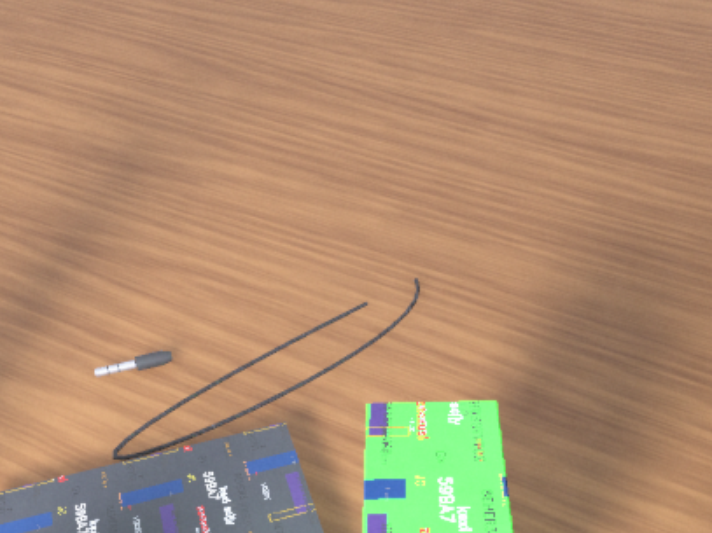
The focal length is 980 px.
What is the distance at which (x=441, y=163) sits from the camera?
0.98 meters

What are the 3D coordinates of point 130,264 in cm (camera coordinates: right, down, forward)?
(-19.4, -0.1, 85.9)

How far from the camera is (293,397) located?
27.99 inches

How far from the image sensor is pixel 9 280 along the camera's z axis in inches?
33.36

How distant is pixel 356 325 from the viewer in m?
0.78

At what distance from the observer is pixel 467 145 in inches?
39.73

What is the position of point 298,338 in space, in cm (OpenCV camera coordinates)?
(-4.5, 5.6, 76.2)

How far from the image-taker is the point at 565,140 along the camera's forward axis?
1.01 m

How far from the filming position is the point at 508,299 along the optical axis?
0.79 meters

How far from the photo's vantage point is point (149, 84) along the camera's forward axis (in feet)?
3.80

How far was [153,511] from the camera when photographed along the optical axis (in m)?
0.61
